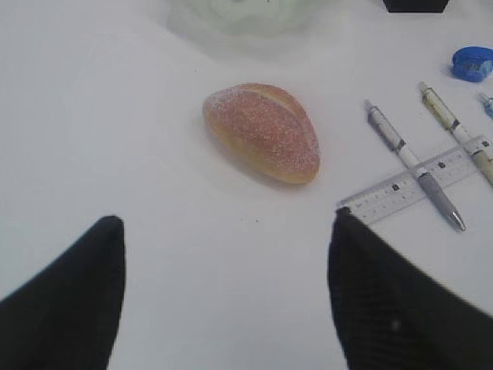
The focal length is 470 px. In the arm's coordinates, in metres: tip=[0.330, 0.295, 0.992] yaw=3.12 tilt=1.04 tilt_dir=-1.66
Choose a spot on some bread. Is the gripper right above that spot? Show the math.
Bread: pixel (263, 129)
Spot straight below the gripper: below the picture
Offset right in the picture: about 0.051 m
Offset up in the picture: about 0.178 m
Picture right, in the arm's axes = (cos(yaw), sin(yaw)) = (cos(3.12), sin(3.12)) = (-1.000, 0.022)
Picture up, in the arm's axes = (-sin(yaw), cos(yaw)) = (-0.022, -1.000)
Move = offset right * picture right + offset up * picture up = 0.051 * (-1.000, 0.022) + 0.178 * (-0.022, -1.000) = (-0.055, -0.177) m
New position = tip + move = (0.330, 0.295) + (-0.055, -0.177) = (0.275, 0.118) m
Distance to move = sqrt((-0.055)^2 + (-0.177)^2) = 0.185 m
Lined up (within 0.02 m)? 0.185 >= 0.02, so no
